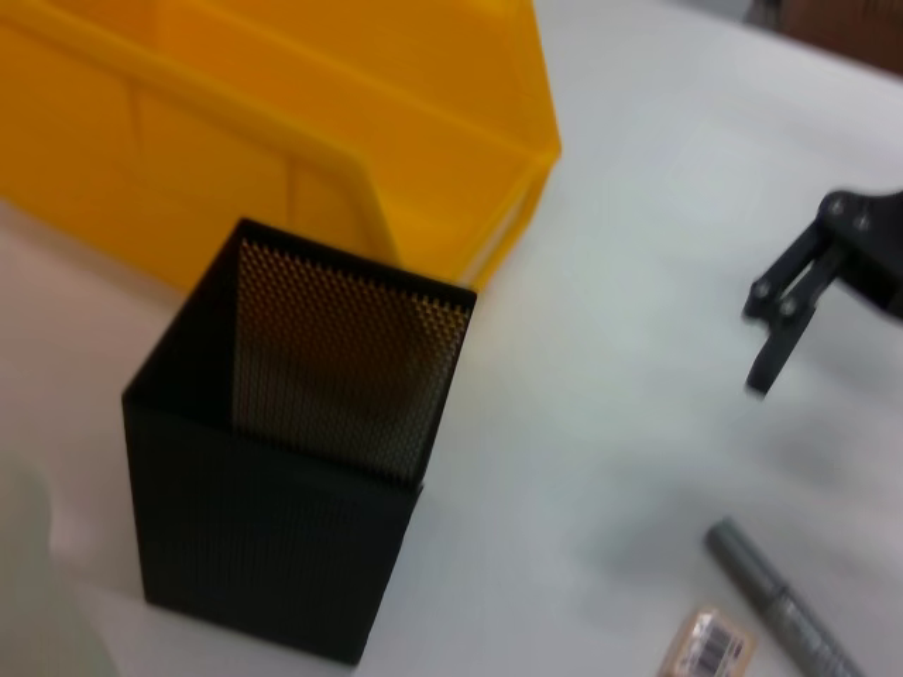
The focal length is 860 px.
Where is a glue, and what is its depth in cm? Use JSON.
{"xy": [785, 607], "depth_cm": 31.3}
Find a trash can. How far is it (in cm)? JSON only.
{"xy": [284, 127], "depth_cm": 26.3}
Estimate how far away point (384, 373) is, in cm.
27.6
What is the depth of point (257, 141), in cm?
27.6
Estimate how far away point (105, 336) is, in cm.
34.7
